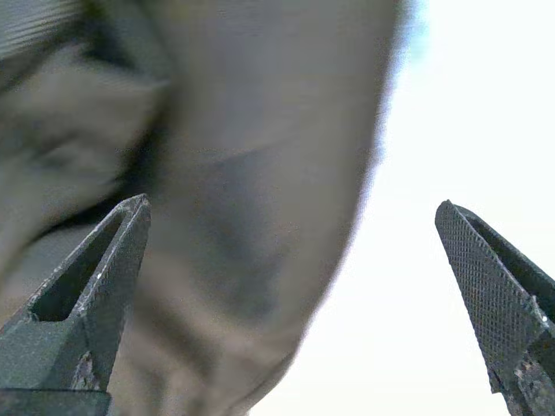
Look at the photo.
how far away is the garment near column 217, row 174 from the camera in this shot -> approximately 0.17 m
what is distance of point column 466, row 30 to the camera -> approximately 0.14 m
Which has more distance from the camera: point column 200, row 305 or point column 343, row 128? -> point column 200, row 305
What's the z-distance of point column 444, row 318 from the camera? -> approximately 0.18 m
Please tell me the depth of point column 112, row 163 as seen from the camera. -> approximately 0.18 m
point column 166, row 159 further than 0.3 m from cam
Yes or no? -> no
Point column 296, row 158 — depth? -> approximately 0.17 m
